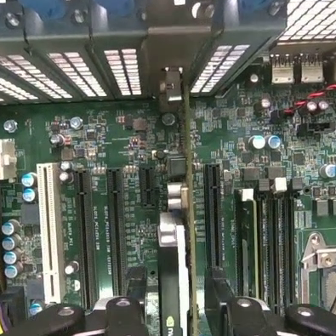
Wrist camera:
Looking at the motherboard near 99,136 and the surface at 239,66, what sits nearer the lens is the surface at 239,66.
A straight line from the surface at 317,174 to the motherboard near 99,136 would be 144 mm long.
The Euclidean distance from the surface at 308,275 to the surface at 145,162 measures 130 mm.
